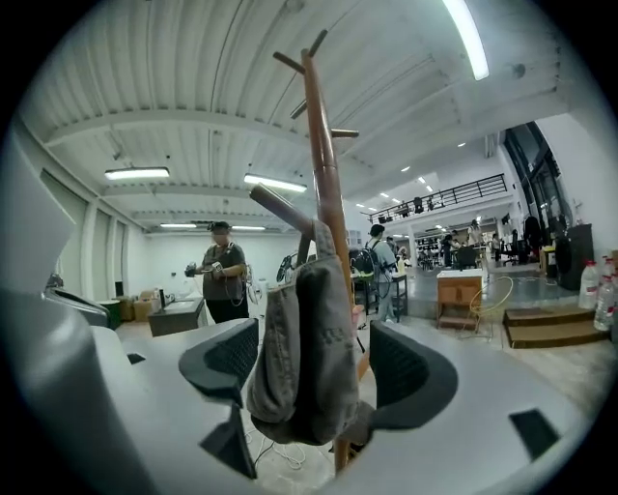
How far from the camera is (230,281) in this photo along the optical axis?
5.576 ft

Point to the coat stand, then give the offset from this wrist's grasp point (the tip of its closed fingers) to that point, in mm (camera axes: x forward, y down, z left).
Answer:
(323, 145), offset (51, -180, -22)

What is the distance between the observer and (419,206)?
375.9 centimetres

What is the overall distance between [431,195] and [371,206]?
1.92 m

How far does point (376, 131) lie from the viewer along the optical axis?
203.9 cm

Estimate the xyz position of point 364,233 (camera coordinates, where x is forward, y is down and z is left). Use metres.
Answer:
(4.853, -0.524, -1.818)

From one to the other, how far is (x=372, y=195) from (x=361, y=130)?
8.299 feet

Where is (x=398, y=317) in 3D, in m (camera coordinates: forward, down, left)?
(2.310, 1.264, -1.588)

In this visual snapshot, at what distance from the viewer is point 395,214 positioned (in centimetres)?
423.1

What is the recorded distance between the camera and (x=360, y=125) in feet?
6.52

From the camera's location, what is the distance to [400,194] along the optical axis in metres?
4.00

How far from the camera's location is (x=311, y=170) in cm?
330.6

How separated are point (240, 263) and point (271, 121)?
7.144ft

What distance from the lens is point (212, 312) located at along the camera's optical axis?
170.8 centimetres

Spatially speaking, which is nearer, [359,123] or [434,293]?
[359,123]

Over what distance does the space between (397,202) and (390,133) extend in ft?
8.34

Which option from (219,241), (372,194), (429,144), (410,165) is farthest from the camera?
(372,194)

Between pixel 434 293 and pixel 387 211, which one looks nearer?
pixel 434 293
